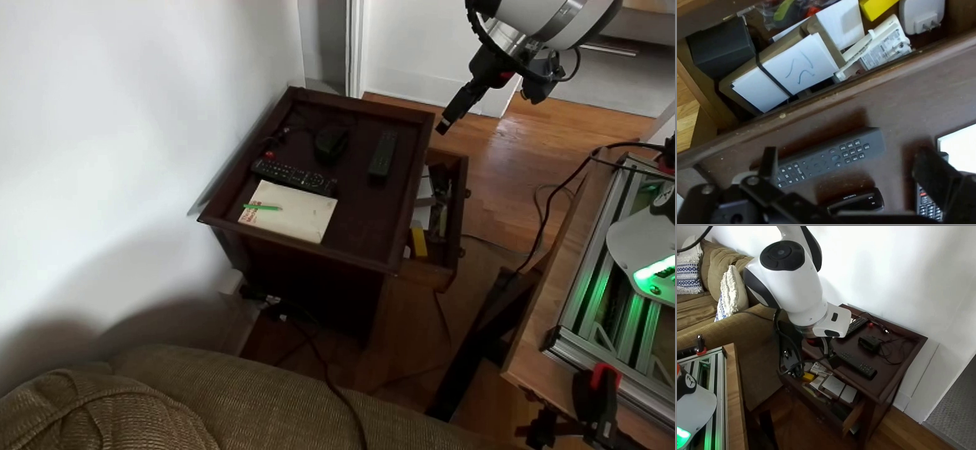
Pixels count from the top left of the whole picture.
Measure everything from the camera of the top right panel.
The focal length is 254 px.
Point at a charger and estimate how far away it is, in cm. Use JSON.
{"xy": [921, 15], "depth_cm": 34.9}
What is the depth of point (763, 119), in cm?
28.8
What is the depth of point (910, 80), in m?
0.31
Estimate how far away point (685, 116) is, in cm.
103.0
